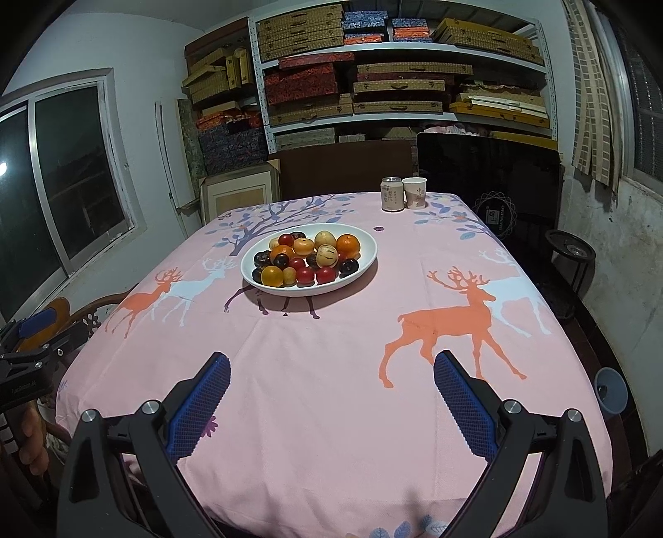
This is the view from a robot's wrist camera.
Measured in 3D, the distance from the spot at [358, 219] to the plate near [365, 265] is 11.5 inches.
The spot at [484, 318] and the spot at [316, 241] are 11.9 inches apart.
The additional distance from the camera to the spot at [506, 159], beyond the plate near [365, 265], is 26.9 inches.
